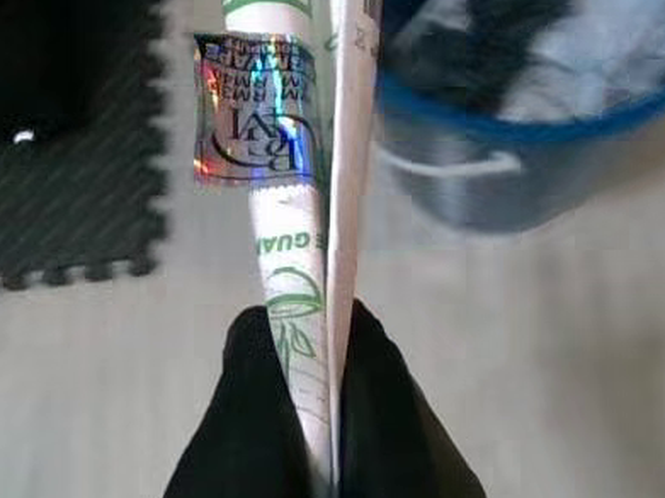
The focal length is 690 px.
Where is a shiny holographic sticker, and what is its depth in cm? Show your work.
Pixel: (257, 136)
Edge pixels: (199, 109), (315, 109)
Size in pixels = 315 − 199 = 116 px
Real size ≈ 1.5 cm
Distance from the camera = focal length × real size / size in pixels = 690 × 1.5 / 116 = 8.9 cm
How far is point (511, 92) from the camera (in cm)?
58.5
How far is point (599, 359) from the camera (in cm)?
65.1
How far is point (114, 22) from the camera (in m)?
0.880
